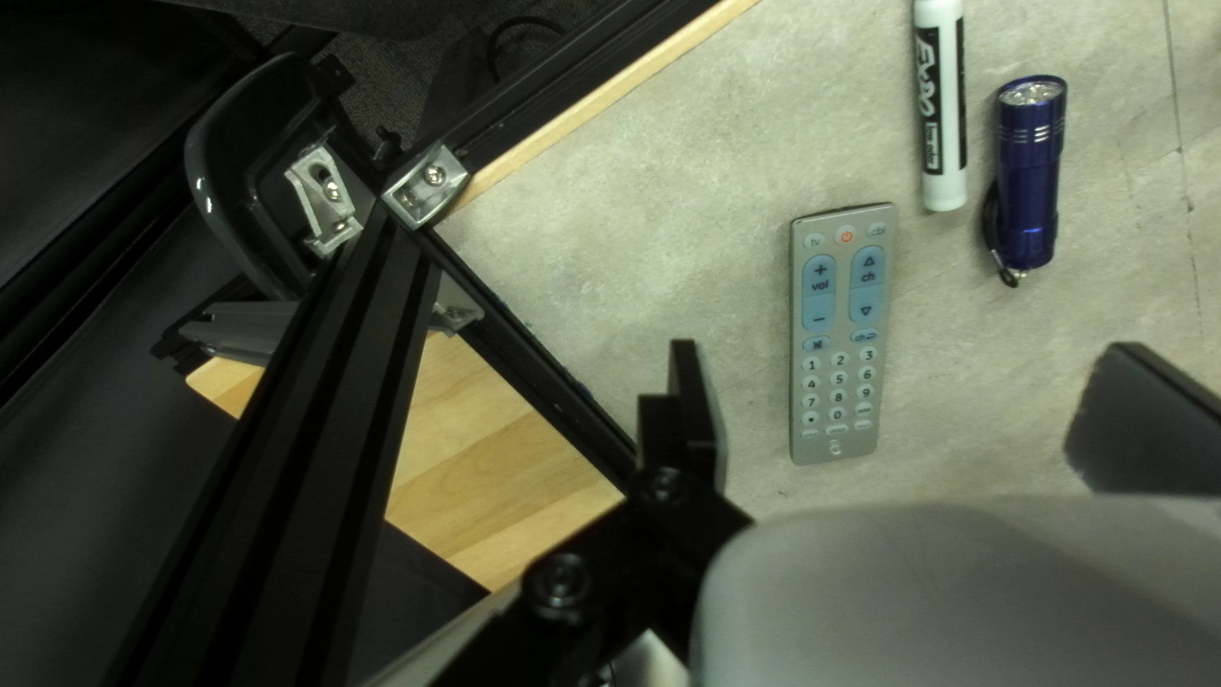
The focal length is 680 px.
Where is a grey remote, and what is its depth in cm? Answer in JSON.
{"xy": [842, 334], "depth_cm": 33.6}
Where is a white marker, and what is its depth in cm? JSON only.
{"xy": [941, 109], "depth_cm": 27.8}
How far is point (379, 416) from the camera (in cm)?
21.0
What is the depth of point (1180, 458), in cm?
12.2
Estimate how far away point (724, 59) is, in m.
0.274
